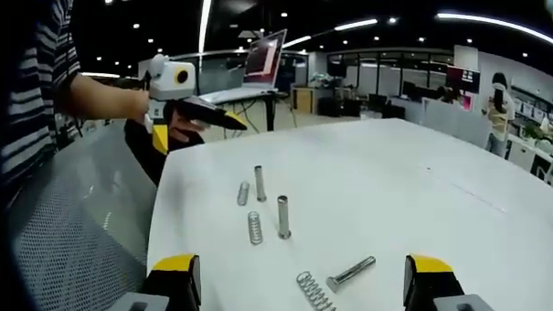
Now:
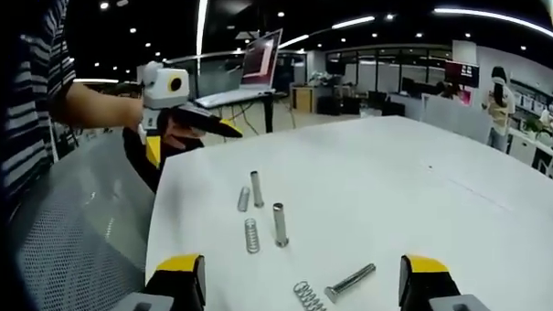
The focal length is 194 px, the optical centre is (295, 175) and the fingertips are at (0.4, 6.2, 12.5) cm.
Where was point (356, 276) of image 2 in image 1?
[357, 268]
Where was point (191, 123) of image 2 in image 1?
[196, 116]
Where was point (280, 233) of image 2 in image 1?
[283, 226]
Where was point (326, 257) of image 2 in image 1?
[328, 249]
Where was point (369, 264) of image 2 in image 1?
[369, 257]
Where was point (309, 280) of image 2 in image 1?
[311, 270]
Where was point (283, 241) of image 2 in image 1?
[286, 233]
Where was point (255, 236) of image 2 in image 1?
[258, 228]
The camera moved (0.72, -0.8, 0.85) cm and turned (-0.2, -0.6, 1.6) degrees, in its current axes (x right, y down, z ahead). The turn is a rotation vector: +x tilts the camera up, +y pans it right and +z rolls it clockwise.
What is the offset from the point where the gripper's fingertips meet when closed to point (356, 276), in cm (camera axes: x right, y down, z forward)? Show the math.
Match in image 1: (357, 268)
Lens distortion: too large to triangulate
Depth by eye ≈ 17.3 cm
Right of the camera ≈ 6.3 cm
Down from the camera ≈ 10.4 cm
From the fingertips = (right, down, depth) - fingertips = (6.3, 10.4, 17.3) - (0.4, 6.2, 12.5) = (5.9, 4.2, 4.8) cm
Between the fingers? no
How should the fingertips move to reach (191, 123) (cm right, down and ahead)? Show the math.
Match in image 1: (196, 116)
Lens distortion: too large to triangulate
Depth by eye ≈ 27.0 cm
Right of the camera ≈ -16.5 cm
Down from the camera ≈ -8.2 cm
From the fingertips = (right, down, depth) - fingertips = (-16.5, -8.2, 27.0) - (0.4, 6.2, 12.5) = (-16.9, -14.4, 14.5) cm
Between the fingers? no
